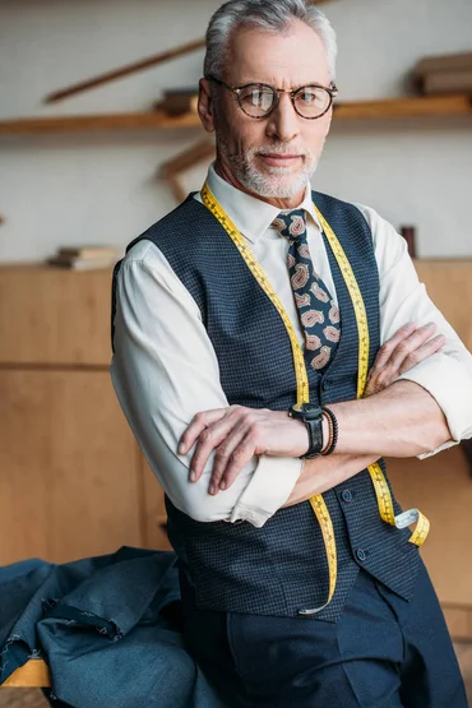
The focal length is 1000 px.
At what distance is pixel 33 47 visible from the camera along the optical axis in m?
4.20

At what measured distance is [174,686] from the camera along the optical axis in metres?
1.70

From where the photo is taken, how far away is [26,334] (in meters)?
3.92

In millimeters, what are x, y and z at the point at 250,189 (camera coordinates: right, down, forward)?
(25, -284, 1734)

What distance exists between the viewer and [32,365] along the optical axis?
3.94 metres

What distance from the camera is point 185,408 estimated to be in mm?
1551

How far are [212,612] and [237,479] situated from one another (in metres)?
0.24

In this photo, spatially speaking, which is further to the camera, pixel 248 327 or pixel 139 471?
pixel 139 471

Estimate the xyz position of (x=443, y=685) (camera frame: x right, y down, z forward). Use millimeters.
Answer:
(354, 566, 1715)

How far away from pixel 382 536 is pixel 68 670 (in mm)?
578

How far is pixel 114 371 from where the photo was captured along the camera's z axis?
66.1 inches

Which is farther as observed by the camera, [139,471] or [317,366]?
[139,471]

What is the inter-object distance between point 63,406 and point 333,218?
2.29 meters

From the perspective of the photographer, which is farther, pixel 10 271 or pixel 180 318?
pixel 10 271

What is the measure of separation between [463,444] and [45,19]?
2454mm

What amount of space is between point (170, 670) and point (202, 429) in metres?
0.46

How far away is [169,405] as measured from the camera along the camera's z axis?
5.08 ft

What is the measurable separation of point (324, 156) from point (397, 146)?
0.28 meters

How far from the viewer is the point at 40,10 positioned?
4.16 meters

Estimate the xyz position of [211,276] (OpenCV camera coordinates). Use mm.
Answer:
(-41, -128, 1648)

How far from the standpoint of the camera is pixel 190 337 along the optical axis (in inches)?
62.4
